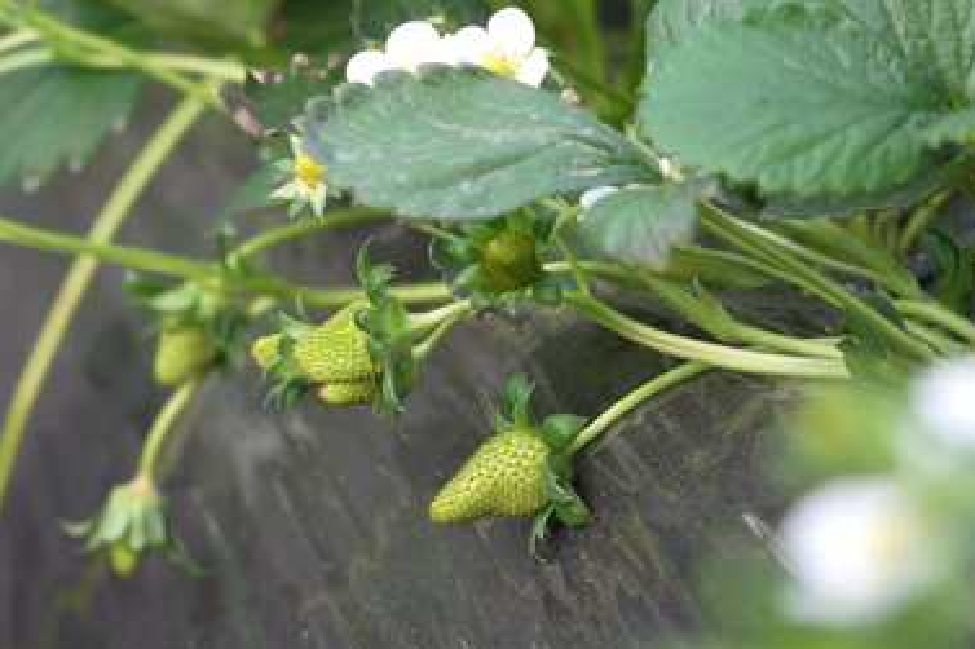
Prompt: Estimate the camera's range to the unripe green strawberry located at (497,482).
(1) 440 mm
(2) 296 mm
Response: 1

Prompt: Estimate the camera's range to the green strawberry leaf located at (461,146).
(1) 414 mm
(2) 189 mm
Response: 1

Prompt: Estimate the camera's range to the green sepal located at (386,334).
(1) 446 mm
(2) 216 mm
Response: 1

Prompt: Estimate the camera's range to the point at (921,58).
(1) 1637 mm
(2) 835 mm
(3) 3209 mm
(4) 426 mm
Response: 4

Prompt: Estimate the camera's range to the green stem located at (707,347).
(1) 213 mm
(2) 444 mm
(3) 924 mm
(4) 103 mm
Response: 2

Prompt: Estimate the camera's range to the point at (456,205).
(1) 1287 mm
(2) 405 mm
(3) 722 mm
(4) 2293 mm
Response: 2

